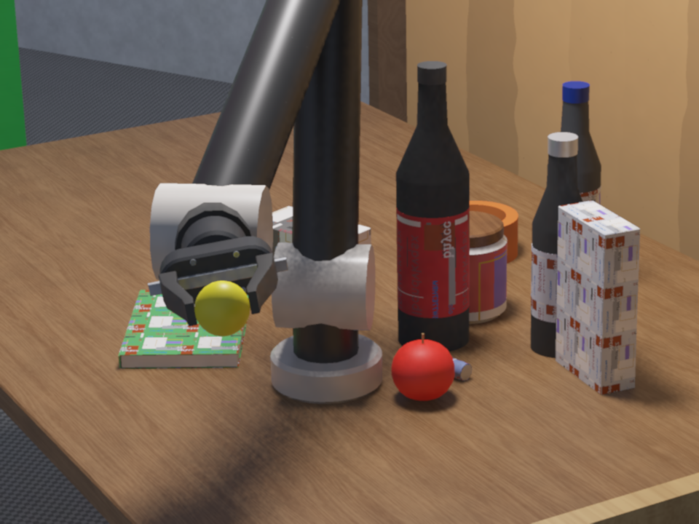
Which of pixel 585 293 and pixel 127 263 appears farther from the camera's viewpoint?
pixel 127 263

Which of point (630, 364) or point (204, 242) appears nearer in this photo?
point (204, 242)

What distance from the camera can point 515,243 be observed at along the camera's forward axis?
90.06 inches

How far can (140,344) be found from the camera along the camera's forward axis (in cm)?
203.8

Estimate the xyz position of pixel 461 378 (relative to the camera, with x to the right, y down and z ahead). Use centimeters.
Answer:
(11.3, 11.7, 196.8)

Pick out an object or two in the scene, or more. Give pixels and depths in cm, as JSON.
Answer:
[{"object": "ball", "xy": [222, 308], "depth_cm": 138.2}, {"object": "box", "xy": [597, 296], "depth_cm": 190.9}]

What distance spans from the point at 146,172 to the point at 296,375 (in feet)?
2.537

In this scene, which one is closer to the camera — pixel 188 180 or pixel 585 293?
pixel 585 293

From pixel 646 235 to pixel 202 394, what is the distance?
2.736 feet

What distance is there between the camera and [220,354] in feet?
6.607

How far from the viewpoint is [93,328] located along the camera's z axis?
2.123 m

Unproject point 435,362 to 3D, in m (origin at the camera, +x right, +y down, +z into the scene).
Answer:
(0.083, 0.098, 1.903)

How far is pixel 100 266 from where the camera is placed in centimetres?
230.2

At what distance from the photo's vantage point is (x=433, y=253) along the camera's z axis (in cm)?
200.2

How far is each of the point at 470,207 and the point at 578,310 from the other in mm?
409

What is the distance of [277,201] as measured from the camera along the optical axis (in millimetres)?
2504

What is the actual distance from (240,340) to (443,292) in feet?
0.718

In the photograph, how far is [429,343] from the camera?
1920 millimetres
